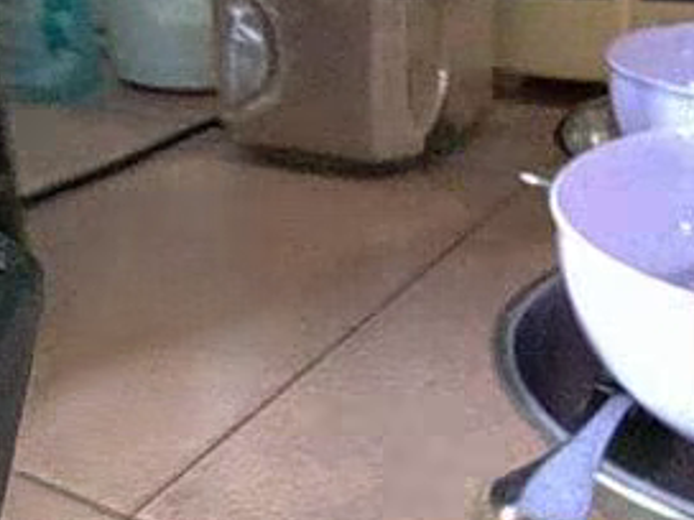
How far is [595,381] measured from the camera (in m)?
0.278

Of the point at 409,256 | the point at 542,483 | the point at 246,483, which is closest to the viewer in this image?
the point at 542,483

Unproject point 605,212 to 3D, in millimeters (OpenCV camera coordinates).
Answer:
(73, -14, 293)

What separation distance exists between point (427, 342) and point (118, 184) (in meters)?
0.215

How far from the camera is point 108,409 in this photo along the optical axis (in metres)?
0.314

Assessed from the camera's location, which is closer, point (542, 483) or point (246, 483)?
point (542, 483)

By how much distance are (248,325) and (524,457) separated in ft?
0.384

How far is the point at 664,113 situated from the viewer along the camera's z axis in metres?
0.385

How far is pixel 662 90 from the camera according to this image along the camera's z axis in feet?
1.253

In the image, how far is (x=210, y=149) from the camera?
0.536 m

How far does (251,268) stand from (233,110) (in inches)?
5.07

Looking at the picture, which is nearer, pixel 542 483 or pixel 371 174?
pixel 542 483

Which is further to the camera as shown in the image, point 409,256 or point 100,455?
point 409,256

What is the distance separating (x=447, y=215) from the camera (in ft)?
1.462

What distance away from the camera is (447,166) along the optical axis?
498 mm

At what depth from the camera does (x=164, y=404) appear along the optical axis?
0.316 m

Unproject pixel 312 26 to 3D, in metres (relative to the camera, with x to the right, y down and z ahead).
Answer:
(-0.016, -0.106, 0.463)

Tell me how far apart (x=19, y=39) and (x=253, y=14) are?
0.213 m

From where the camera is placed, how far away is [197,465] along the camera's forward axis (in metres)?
0.287

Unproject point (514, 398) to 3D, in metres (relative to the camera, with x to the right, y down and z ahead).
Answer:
(0.040, 0.033, 0.251)

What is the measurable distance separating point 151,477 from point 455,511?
0.083 metres

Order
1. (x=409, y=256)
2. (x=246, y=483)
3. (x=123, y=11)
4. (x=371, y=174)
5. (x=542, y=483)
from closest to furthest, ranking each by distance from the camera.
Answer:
(x=542, y=483) < (x=246, y=483) < (x=409, y=256) < (x=371, y=174) < (x=123, y=11)

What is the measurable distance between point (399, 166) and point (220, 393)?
20.8 centimetres
